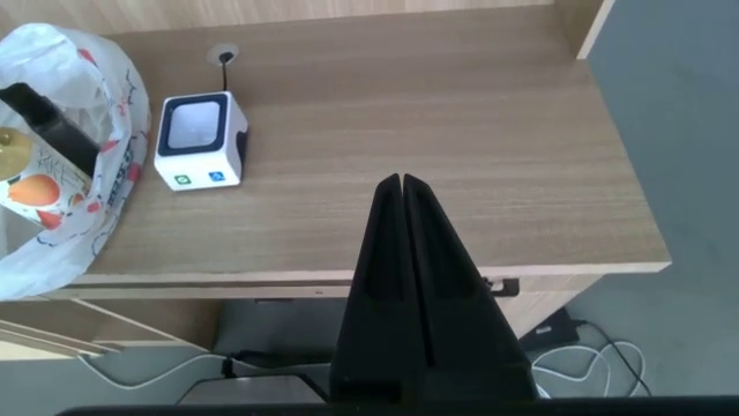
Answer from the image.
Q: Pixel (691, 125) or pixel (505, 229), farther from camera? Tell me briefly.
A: pixel (691, 125)
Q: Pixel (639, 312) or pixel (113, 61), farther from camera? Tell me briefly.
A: pixel (639, 312)
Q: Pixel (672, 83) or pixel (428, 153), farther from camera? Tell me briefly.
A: pixel (672, 83)
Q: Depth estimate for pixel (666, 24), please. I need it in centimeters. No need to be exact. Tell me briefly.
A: Depth: 178 centimeters.
